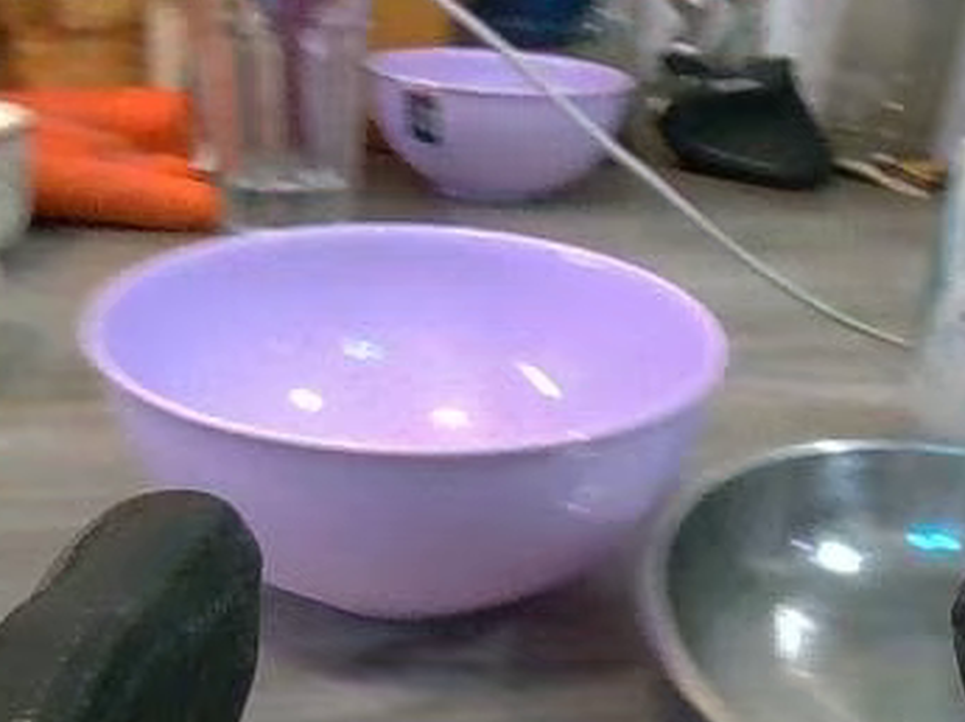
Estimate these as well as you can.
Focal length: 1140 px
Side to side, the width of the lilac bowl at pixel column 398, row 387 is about 118 millimetres.
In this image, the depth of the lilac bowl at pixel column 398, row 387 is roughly 311 millimetres.
